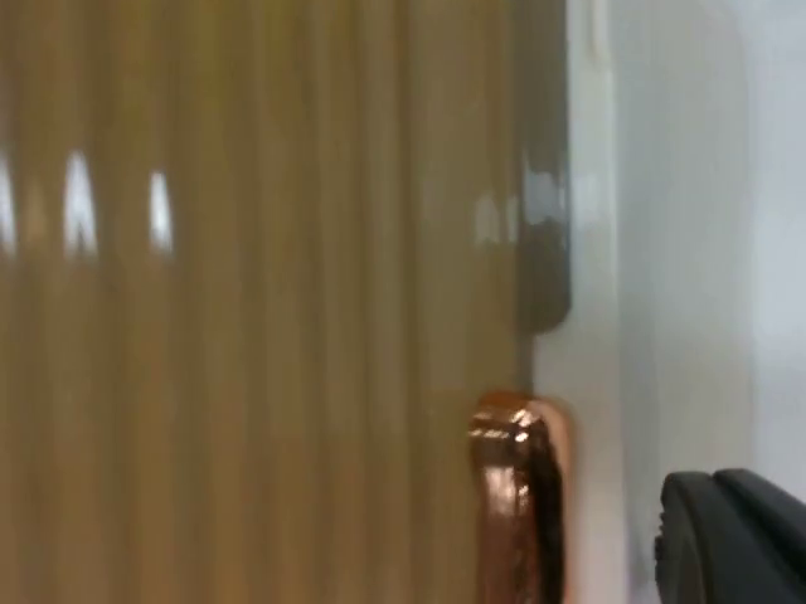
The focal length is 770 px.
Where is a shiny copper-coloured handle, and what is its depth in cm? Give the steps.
Position in the image: (523, 497)
Edges: (478, 500), (562, 495)
Span in pixels = sqrt((562 - 478)^2 + (500 - 495)^2) = 84 px
Real span ≈ 1.4 cm
Depth = focal length * real span / span in pixels = 770 * 1.4 / 84 = 12.8 cm
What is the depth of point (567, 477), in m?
0.126
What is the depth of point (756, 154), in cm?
22.8
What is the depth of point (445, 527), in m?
0.123
